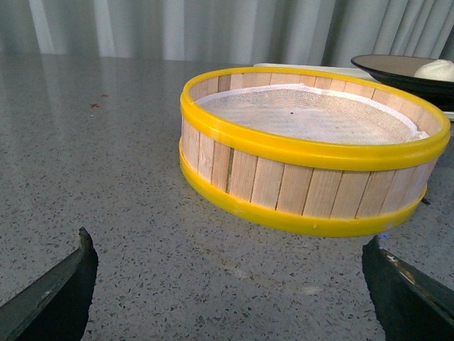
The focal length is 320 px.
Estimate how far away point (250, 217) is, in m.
0.227
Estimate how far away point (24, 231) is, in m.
0.210
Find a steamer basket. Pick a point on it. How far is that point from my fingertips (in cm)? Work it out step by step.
Where the fingertips would meet: pixel (226, 254), depth ≈ 10.2 cm
Steamer basket: pixel (309, 187), depth ≈ 20.1 cm
Forward = object depth − fingertip depth = 20.1 − 10.2 = 9.9 cm
Right of the fingertips ≈ 6.1 cm
Down from the fingertips ≈ -2.2 cm
Total distance = √(forward² + right² + down²) = √(9.9² + 6.1² + (-2.2)²) = 11.8 cm
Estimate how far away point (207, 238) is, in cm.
21.3
